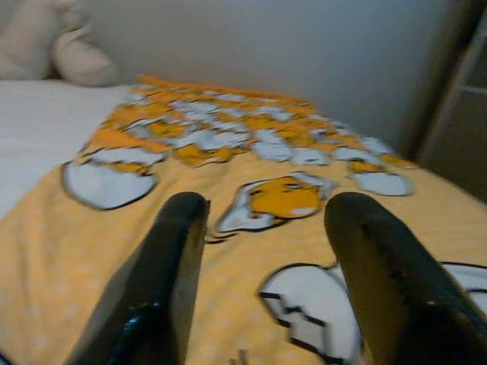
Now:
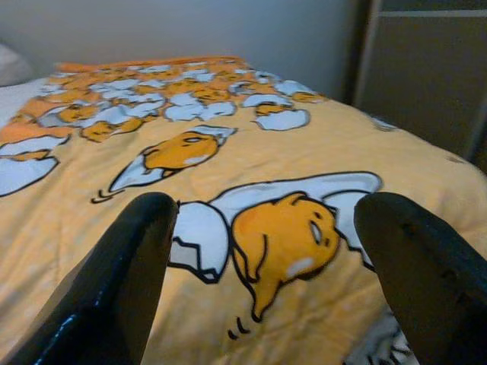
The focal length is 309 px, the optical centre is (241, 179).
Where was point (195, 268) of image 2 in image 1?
[324, 352]
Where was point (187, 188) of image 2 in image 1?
[301, 245]
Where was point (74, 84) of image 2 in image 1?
[156, 97]
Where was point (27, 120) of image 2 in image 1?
[118, 127]
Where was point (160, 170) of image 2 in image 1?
[267, 217]
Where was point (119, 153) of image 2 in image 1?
[217, 185]
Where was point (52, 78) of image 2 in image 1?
[134, 88]
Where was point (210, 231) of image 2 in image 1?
[335, 308]
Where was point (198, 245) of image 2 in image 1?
[324, 324]
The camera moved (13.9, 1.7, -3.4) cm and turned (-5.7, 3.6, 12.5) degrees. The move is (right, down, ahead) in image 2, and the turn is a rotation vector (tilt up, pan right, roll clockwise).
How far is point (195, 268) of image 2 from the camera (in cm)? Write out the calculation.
Same point in image 1: (324, 352)
Lens distortion: small
With the camera's turn undone = (324, 352) rotated by (5.7, -3.6, -12.5) degrees = (330, 293)
Shift in x = 330 - 195 = 135 px
Pixels from centre = 330 - 241 = 89 px
Depth = (focal length * move right - pixels from centre * move ahead) / shift = (309 * 13.9 - 89 * (-3.4)) / 135 = (4295.1 - (-302.6)) / 135 = 4597.7 / 135 = 34.1 cm
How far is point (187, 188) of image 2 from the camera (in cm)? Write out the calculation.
Same point in image 1: (301, 245)
Lens distortion: small
With the camera's turn undone = (301, 245) rotated by (5.7, -3.6, -12.5) degrees = (290, 201)
Shift in x = 290 - 187 = 103 px
Pixels from centre = 290 - 241 = 49 px
Depth = (focal length * move right - pixels from centre * move ahead) / shift = (309 * 13.9 - 49 * (-3.4)) / 103 = (4295.1 - (-166.6)) / 103 = 4461.7 / 103 = 43.3 cm
